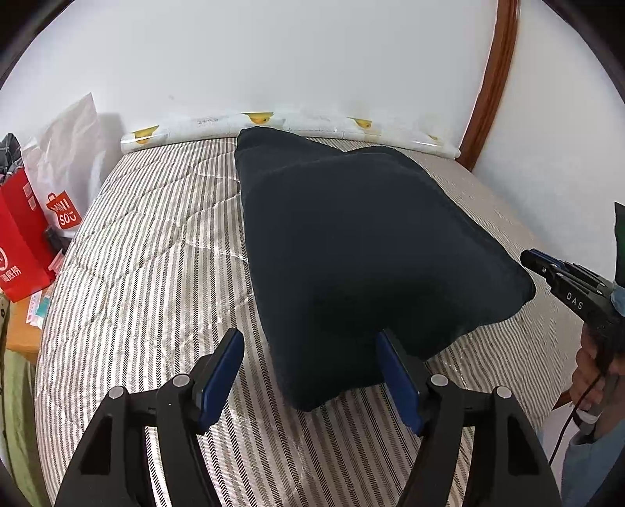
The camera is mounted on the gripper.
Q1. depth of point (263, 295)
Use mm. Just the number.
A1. 144

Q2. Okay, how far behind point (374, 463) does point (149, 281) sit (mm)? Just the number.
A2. 65

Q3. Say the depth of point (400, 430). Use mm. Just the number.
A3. 132

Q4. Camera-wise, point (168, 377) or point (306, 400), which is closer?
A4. point (306, 400)

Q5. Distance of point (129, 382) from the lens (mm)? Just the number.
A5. 122

